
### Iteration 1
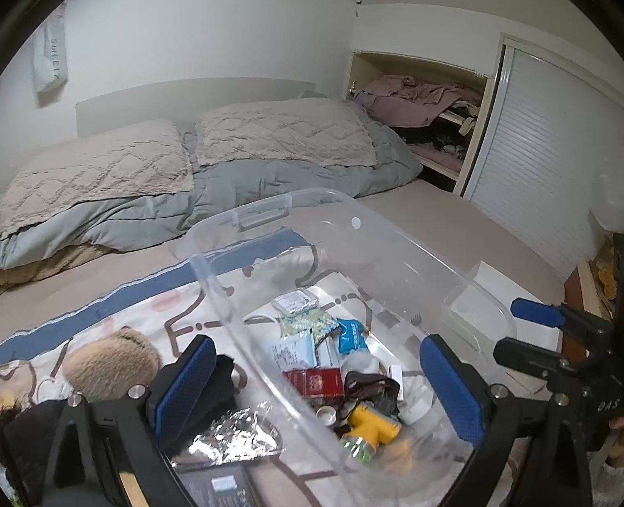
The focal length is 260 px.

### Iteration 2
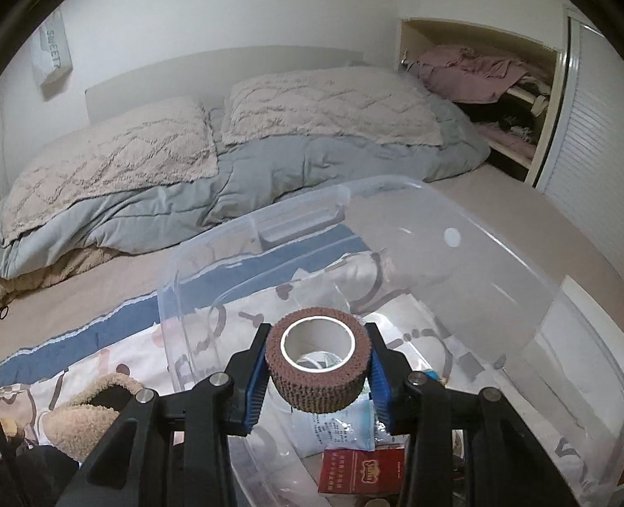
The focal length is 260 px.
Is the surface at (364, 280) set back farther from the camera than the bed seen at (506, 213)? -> no
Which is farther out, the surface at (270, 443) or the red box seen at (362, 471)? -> surface at (270, 443)
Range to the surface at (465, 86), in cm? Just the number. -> 75.1
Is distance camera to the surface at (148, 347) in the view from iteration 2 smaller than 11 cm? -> no
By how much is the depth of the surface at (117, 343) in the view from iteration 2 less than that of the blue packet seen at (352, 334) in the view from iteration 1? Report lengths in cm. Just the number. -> 13.0
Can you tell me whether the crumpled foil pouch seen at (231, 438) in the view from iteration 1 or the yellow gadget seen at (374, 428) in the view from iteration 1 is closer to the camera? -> crumpled foil pouch
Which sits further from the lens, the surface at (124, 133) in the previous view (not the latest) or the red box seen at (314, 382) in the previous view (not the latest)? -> surface at (124, 133) in the previous view (not the latest)
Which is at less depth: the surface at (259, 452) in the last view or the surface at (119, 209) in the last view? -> surface at (259, 452) in the last view
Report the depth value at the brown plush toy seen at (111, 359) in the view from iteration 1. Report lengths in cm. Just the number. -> 21.9
